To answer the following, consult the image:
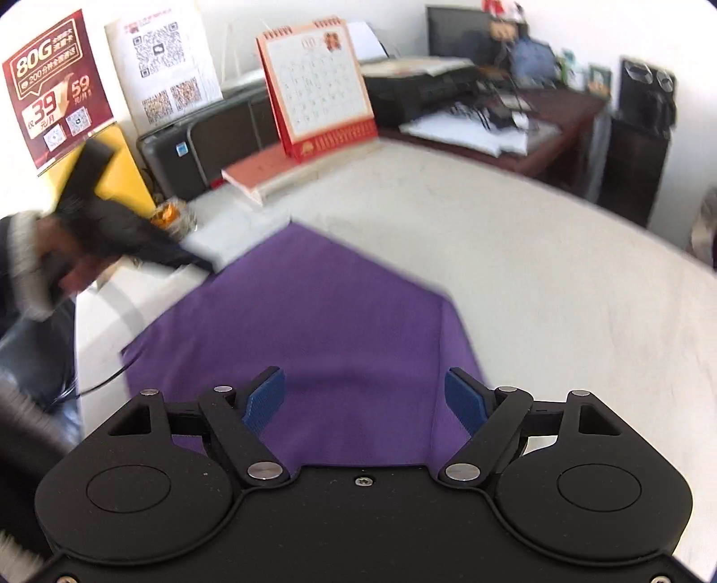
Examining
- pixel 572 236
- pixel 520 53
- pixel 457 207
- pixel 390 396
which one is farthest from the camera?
pixel 520 53

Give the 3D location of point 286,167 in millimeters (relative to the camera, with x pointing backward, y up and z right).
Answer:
(-550, 216, -132)

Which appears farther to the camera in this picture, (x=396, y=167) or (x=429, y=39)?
(x=429, y=39)

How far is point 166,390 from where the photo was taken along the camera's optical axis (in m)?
0.286

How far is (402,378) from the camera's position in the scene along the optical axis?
10.38 inches

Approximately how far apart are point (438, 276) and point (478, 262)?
0.165ft

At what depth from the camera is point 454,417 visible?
23.2 cm

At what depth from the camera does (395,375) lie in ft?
0.877

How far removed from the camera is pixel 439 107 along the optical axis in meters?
0.782

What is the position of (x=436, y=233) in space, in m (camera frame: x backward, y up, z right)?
(-0.397, 0.069, 0.090)

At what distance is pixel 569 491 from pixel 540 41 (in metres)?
2.018

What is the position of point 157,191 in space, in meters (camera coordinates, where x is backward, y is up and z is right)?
(-0.597, 0.212, -0.435)

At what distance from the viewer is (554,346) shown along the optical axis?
25.9cm

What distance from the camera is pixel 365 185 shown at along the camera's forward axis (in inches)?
20.35

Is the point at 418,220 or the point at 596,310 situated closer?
the point at 596,310

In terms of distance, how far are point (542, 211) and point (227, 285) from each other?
0.424 meters

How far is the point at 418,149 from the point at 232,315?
1.516 ft

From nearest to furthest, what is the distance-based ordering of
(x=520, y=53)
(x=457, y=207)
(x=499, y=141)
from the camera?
(x=457, y=207) < (x=499, y=141) < (x=520, y=53)

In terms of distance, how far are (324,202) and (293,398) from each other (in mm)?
320

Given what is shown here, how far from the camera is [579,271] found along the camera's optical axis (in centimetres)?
31.4

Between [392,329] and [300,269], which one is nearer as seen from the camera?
[392,329]

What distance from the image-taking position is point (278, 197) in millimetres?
531

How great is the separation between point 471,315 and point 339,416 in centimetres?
15.1
